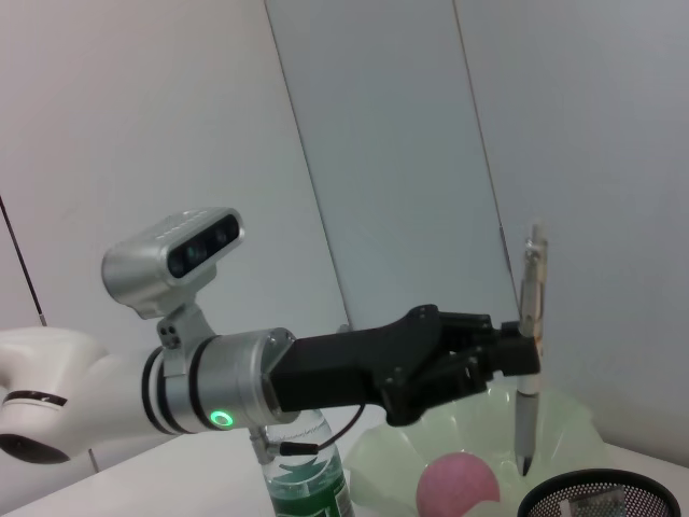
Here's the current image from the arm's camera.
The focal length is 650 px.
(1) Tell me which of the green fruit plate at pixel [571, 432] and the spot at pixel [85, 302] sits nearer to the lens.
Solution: Out of the green fruit plate at pixel [571, 432] and the spot at pixel [85, 302], closest to the camera is the green fruit plate at pixel [571, 432].
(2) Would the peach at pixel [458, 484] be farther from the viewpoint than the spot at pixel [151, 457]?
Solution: No.
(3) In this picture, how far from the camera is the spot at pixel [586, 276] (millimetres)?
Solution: The spot at pixel [586, 276] lies at roughly 566 mm from the camera.
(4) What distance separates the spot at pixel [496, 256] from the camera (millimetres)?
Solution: The spot at pixel [496, 256] sits 662 mm from the camera.
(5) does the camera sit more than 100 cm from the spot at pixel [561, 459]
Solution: No.
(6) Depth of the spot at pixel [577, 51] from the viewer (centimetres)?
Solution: Relative to the camera, the spot at pixel [577, 51] sits at a depth of 50.3 cm.
